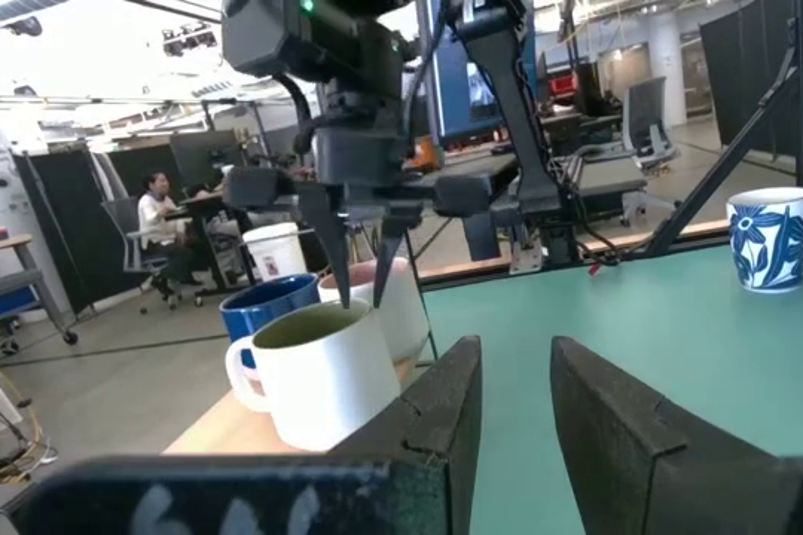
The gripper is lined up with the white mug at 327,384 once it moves 11.4 centimeters left and 13.6 centimeters down.
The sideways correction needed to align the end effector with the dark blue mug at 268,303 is 21.6 centimeters left.
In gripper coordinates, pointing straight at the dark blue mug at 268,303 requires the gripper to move down.
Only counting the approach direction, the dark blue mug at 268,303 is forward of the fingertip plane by 34.3 centimeters.
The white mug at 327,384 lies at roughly 34.2 centimeters from the camera.
